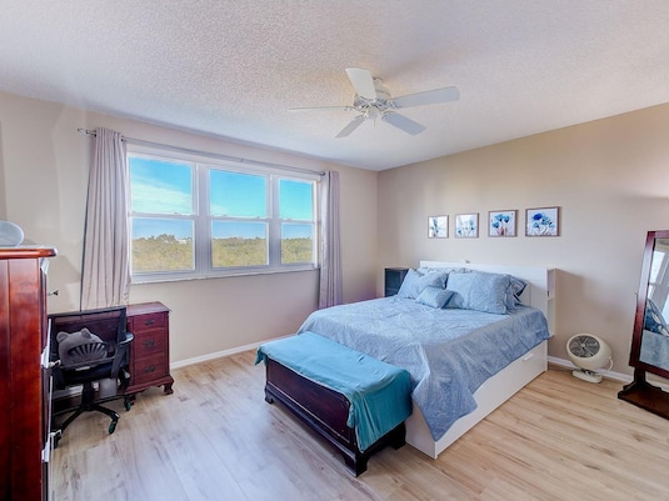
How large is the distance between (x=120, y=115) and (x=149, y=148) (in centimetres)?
36

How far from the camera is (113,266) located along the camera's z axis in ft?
9.72

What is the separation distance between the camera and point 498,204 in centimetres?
380

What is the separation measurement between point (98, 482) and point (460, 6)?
3329mm

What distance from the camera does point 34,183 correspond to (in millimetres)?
2676

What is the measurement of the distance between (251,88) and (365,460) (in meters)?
2.77

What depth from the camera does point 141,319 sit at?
2.77 meters

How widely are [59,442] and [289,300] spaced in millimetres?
2583

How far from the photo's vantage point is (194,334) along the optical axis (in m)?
3.52

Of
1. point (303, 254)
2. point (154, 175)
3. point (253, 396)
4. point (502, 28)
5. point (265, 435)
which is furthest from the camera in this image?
point (303, 254)

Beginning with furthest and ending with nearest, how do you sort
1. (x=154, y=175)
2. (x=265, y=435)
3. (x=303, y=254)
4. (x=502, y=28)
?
1. (x=303, y=254)
2. (x=154, y=175)
3. (x=265, y=435)
4. (x=502, y=28)

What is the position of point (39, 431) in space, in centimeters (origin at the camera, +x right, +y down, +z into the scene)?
(-92, 56, 98)

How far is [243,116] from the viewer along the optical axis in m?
3.00

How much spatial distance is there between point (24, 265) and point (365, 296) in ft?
15.2

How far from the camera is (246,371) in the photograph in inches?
130

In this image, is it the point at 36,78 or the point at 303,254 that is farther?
the point at 303,254

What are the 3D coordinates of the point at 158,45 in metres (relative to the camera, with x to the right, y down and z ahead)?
(-1.10, -1.28, 1.92)

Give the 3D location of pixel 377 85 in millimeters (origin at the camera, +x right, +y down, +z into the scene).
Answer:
(318, -1219, 2245)

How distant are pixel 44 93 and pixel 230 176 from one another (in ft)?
5.71

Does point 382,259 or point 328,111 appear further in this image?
point 382,259

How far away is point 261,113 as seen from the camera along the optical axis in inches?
114

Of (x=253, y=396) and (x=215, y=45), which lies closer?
(x=215, y=45)

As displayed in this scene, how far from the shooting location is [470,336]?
2.39 m
